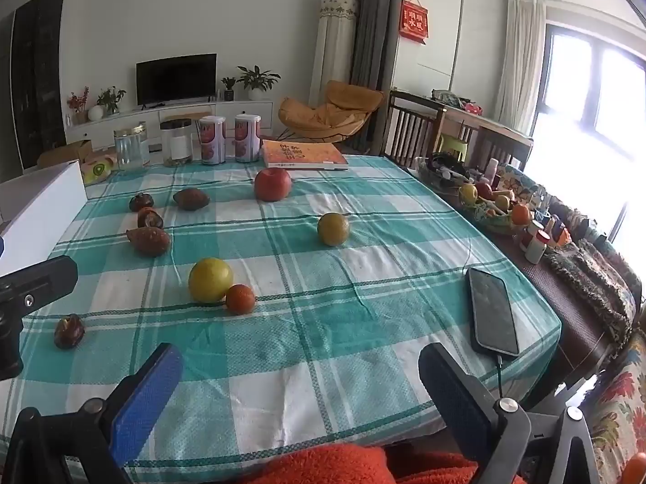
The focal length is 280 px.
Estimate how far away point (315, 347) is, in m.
0.274
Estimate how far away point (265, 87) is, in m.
2.481
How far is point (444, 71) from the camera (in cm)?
204.0
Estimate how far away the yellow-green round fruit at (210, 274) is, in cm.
30.5
